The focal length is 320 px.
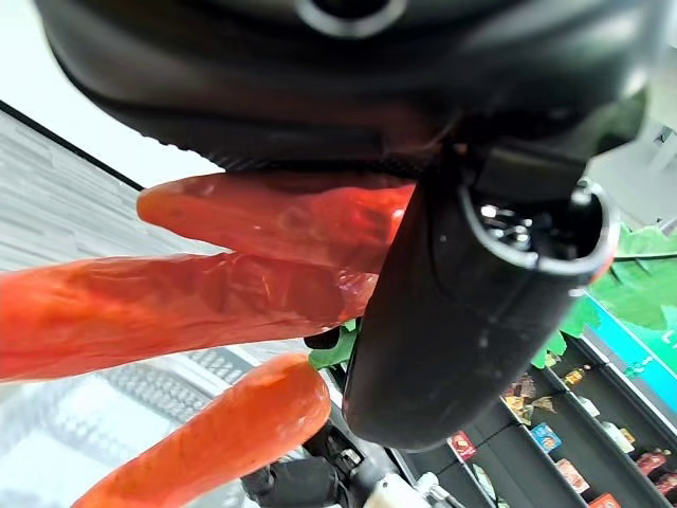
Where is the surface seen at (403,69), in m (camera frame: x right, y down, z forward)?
(0.007, -0.031, 0.049)

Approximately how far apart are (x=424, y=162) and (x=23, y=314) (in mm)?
106

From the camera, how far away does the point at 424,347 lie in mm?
70

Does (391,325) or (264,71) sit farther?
(391,325)

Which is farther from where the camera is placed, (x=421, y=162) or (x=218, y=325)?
(x=218, y=325)

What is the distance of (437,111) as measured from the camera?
0.180ft

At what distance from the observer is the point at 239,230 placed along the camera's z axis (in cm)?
8.8

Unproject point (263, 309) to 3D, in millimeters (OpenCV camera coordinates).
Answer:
(-28, 13, 100)

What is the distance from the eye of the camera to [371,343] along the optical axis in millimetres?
78

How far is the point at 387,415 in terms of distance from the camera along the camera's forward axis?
87mm

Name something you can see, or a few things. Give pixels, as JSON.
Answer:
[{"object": "carrots", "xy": [201, 297]}]

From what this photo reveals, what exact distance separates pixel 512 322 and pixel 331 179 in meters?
0.053

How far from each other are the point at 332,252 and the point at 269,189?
0.024 m

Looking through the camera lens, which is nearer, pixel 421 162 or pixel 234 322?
pixel 421 162

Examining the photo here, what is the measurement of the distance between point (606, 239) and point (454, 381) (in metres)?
0.041

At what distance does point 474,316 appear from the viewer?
6.1cm

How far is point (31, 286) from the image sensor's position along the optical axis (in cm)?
8.6

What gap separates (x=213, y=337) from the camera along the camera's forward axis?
0.099 meters
